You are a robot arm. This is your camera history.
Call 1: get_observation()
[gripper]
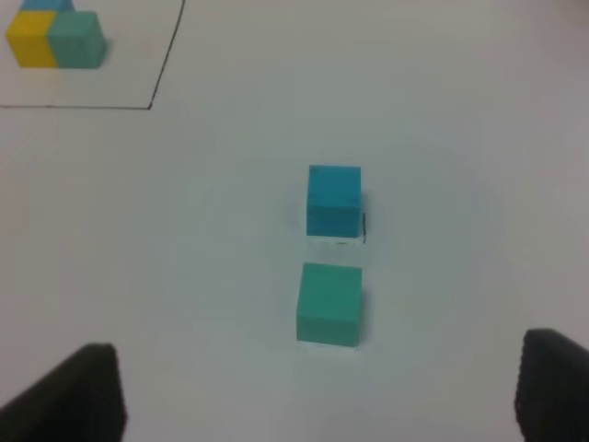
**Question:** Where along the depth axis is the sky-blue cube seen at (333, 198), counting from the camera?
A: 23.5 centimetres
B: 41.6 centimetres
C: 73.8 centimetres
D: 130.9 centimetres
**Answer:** B

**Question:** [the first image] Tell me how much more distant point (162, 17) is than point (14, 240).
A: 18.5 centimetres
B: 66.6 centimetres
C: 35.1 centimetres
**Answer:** A

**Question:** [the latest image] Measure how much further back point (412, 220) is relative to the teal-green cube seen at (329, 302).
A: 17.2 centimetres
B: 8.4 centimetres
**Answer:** B

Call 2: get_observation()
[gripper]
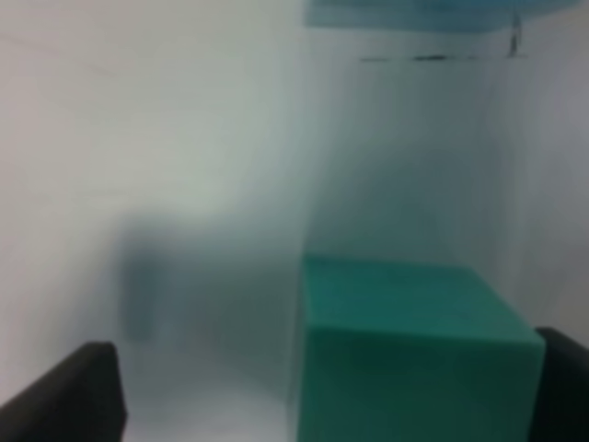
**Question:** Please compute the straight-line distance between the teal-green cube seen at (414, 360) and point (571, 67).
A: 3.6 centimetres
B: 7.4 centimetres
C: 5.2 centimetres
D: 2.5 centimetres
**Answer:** B

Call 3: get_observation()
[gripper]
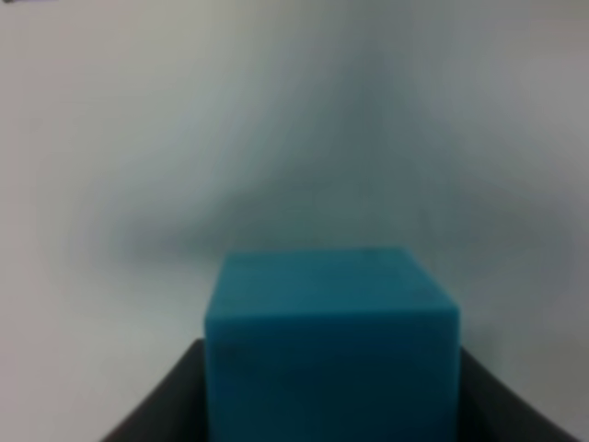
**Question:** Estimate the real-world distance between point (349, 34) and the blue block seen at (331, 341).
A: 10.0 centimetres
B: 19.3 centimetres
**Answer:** A

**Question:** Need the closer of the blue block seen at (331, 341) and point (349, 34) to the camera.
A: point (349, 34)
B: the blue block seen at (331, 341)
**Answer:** B

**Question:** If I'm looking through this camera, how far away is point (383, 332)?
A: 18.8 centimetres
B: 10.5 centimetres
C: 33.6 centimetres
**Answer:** B

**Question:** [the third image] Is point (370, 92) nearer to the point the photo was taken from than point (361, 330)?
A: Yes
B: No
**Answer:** B

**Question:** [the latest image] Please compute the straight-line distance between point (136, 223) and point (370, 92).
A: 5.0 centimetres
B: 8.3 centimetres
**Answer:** B

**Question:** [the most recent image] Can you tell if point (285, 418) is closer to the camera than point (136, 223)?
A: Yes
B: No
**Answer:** A

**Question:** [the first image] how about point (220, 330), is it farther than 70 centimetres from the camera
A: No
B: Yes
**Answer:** A

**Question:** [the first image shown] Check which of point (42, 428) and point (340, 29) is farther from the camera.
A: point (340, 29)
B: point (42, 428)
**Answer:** A

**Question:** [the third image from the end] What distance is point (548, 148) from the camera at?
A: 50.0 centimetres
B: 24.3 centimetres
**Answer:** A

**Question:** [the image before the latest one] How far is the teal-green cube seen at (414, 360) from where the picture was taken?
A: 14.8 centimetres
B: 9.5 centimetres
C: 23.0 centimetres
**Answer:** B

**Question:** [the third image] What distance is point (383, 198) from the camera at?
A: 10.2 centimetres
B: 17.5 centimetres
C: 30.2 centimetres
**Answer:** B

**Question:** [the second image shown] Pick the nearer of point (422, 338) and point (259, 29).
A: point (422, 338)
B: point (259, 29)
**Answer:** A

